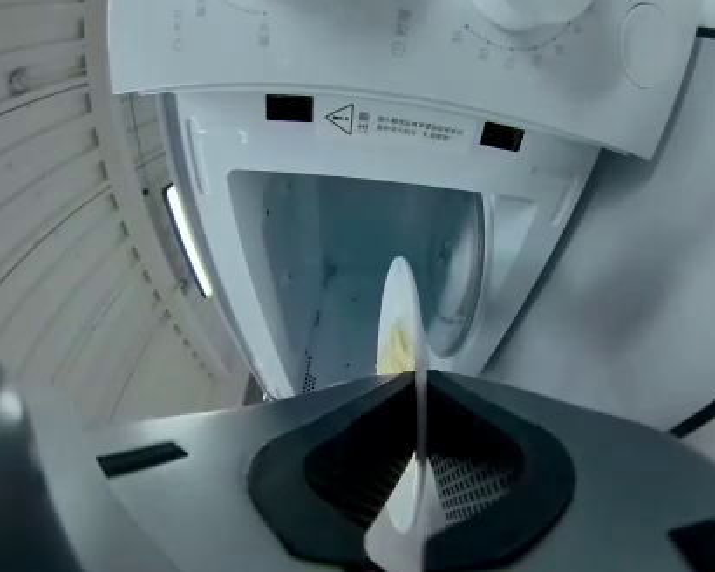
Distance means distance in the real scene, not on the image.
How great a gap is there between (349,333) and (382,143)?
13.27 inches

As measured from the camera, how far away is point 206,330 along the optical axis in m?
3.207

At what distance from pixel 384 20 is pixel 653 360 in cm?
17.6

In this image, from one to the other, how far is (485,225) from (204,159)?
0.174 metres

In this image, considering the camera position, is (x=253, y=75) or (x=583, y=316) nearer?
(x=253, y=75)

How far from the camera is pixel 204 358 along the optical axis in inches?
129.33

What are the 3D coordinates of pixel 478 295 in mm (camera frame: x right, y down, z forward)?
(90, 9, 183)

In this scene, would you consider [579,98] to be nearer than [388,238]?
Yes

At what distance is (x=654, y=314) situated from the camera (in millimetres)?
72

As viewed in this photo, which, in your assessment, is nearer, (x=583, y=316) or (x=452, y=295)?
(x=583, y=316)

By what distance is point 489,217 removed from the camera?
6.16 inches

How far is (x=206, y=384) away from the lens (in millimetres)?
3405

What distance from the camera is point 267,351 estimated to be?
0.266m

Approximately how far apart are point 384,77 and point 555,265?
0.507 feet

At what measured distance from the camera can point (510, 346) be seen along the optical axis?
0.204 meters

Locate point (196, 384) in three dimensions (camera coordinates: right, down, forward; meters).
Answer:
(-2.043, 1.249, 3.171)

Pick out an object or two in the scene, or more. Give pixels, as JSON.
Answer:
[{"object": "plate", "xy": [400, 316]}]

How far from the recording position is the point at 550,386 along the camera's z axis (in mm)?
149
